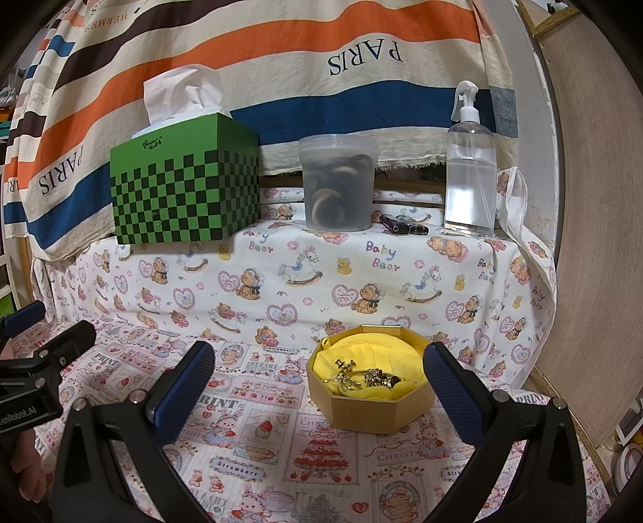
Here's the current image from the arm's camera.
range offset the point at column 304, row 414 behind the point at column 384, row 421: 3.4 centimetres
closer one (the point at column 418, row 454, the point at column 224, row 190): the point at column 418, row 454
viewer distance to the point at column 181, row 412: 6.2 centimetres
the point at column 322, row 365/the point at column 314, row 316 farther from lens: the point at column 314, row 316
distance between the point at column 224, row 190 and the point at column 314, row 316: 16.9 centimetres
